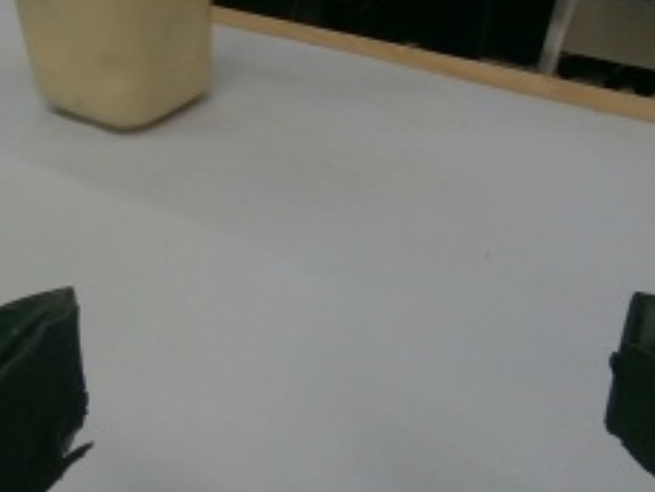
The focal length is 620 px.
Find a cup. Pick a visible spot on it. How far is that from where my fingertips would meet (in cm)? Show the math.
Where the fingertips would meet: pixel (331, 324), depth ≈ 11.2 cm
Cup: pixel (112, 32), depth ≈ 30.0 cm
Ahead = object depth - fingertip depth = 30.0 - 11.2 = 18.8 cm
Right of the fingertips ≈ -9.0 cm
Down from the fingertips ≈ -13.0 cm
Total distance = √(ahead² + right² + down²) = √(18.8² + (-9.0)² + (-13.0)²) = 24.6 cm
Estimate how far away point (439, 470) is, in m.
0.179
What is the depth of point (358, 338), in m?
0.221
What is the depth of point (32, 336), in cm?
7.7
